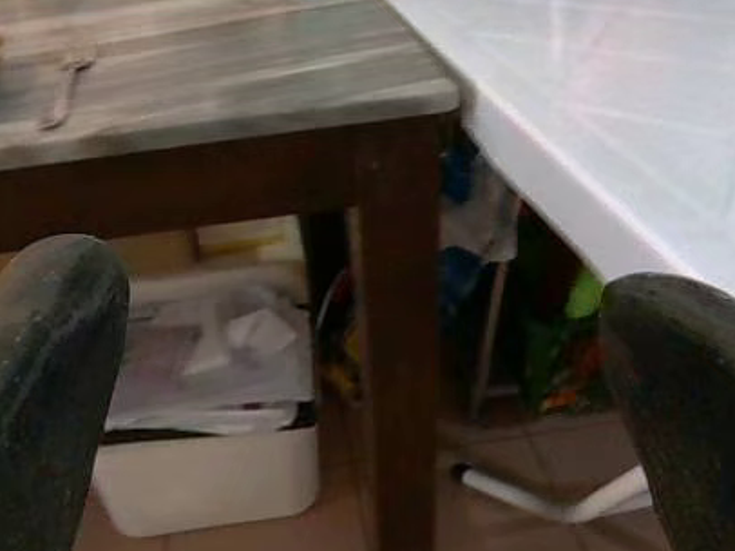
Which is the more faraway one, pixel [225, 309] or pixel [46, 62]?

pixel [225, 309]

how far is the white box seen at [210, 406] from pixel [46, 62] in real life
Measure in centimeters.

approximately 46.9 cm

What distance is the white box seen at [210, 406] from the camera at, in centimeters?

approximately 89.2 cm

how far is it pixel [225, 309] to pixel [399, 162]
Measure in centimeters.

approximately 55.1 cm

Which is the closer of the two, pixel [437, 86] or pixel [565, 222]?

pixel [565, 222]

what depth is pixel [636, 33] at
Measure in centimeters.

approximately 54.0 cm

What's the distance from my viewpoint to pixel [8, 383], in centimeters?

approximately 6.5 cm

